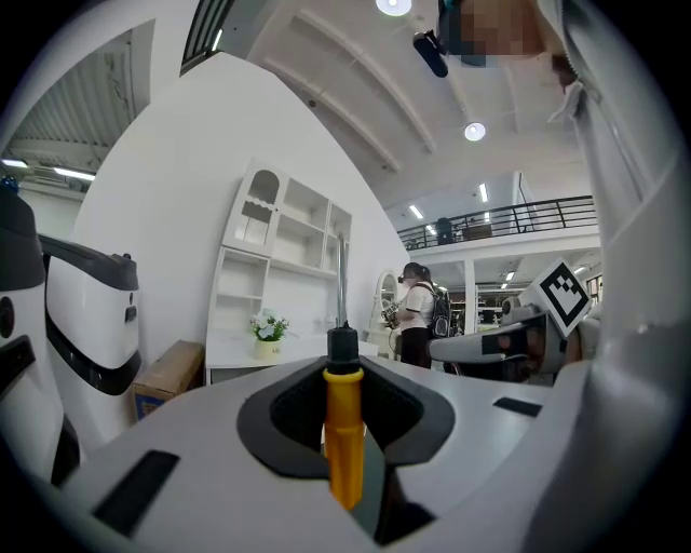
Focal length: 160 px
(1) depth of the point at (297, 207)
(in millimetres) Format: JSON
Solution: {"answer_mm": 1363}
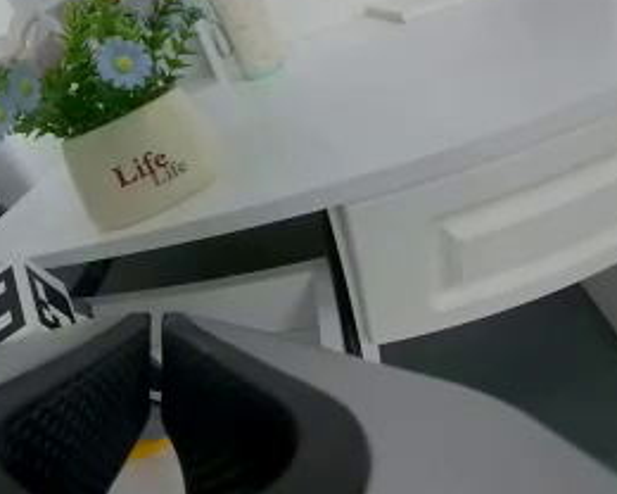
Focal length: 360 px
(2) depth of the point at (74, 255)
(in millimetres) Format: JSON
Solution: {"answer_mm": 246}
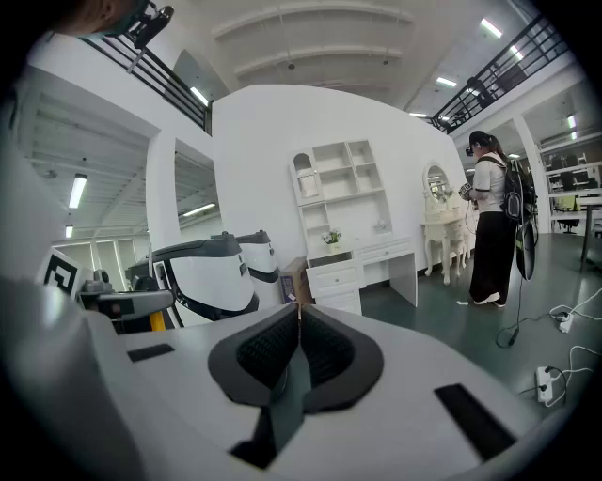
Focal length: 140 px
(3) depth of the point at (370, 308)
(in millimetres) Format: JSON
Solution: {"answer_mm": 1401}
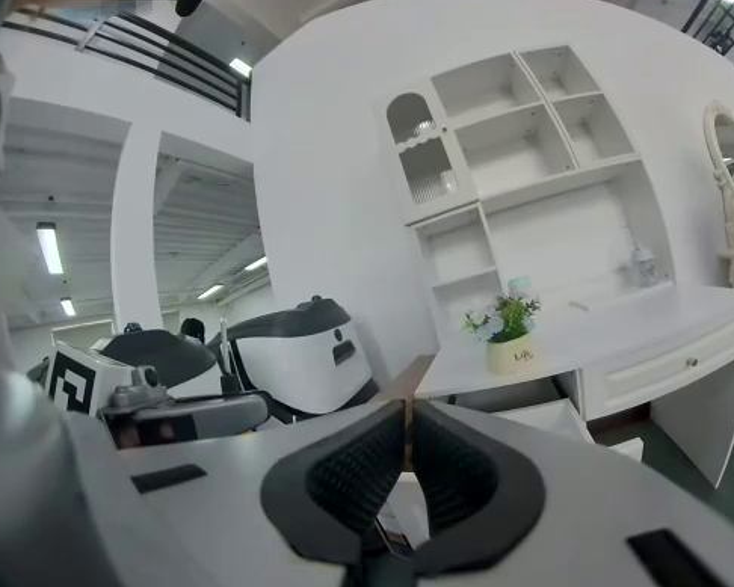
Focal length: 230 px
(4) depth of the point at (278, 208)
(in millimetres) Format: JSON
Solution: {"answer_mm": 1554}
